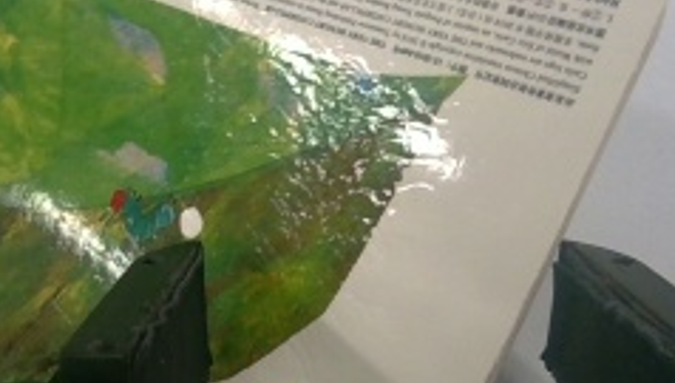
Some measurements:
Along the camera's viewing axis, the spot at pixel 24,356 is 12.3 centimeters out.
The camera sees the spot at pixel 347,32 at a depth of 10.5 centimeters.
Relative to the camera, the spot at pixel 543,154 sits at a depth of 9.0 centimeters.
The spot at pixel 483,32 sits 9.6 centimeters from the camera.
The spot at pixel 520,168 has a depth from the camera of 9.1 centimeters.
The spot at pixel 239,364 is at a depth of 9.7 centimeters.
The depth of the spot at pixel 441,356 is 9.1 centimeters.
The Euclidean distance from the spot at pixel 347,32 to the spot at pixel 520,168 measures 3.7 centimeters.
